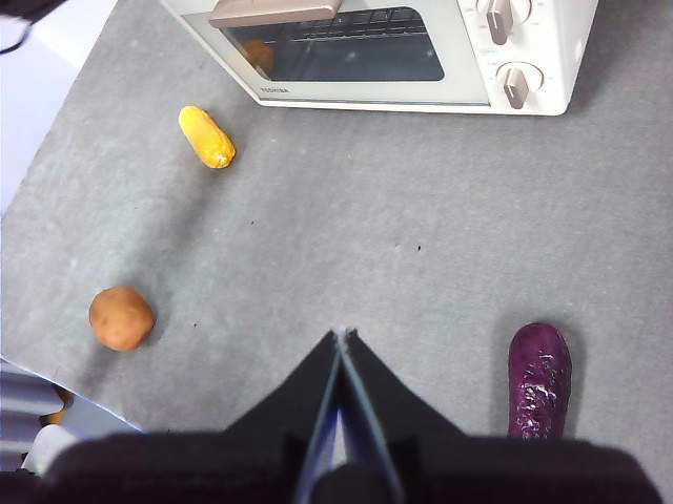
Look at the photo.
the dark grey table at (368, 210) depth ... 50.6 cm.
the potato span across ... 8.0 cm.
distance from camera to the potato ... 54.0 cm.
